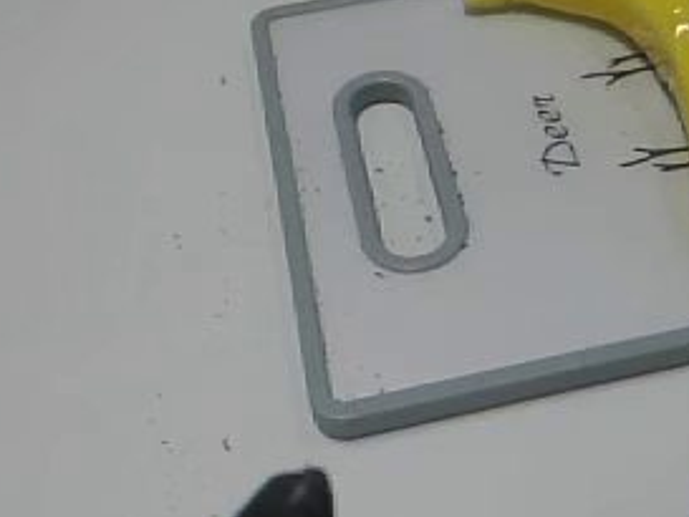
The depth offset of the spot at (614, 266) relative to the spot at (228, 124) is -0.080 meters.
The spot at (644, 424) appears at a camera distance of 0.392 meters.
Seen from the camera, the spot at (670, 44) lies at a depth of 0.460 meters.
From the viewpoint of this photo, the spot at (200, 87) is 0.527 meters away.
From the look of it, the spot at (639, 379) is 0.403 meters from the camera.
